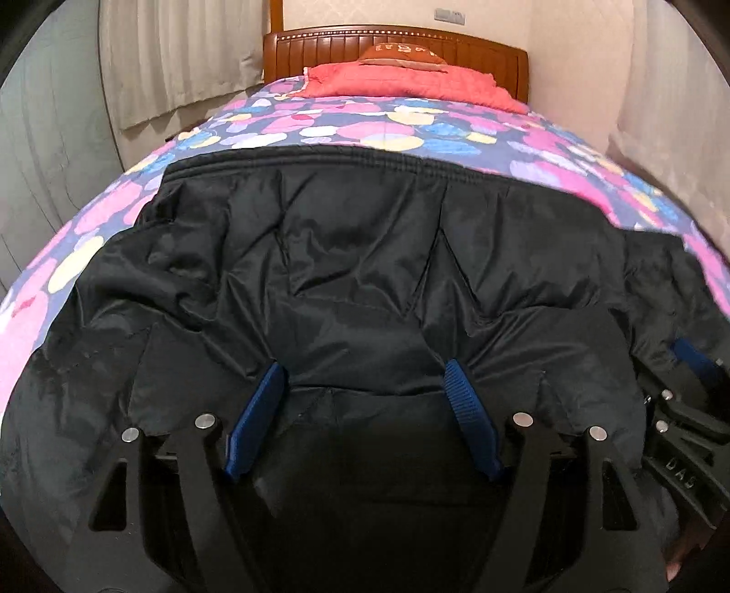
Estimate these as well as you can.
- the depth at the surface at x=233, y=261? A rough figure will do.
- The surface at x=233, y=261 is at a depth of 0.12 metres.
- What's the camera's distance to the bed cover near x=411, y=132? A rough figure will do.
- From the look of it, the bed cover near x=411, y=132 is 0.43 metres from the camera.
